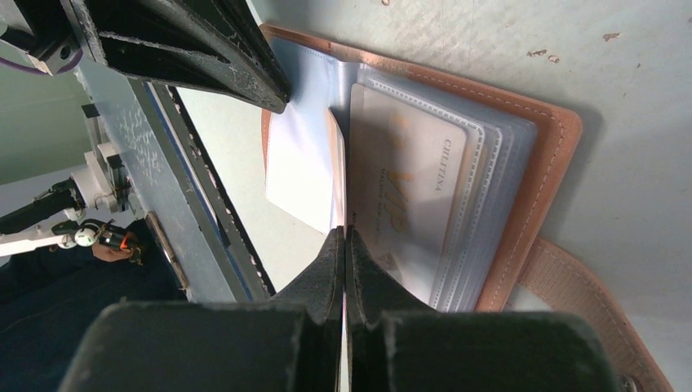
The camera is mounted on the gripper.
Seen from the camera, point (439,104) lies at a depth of 0.106 m.
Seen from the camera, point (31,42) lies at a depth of 0.132 m.
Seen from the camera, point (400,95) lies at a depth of 0.115 m.
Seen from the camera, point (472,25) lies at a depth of 0.104 m.
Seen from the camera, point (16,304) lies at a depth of 0.781 m.
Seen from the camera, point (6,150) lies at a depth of 1.460 m.
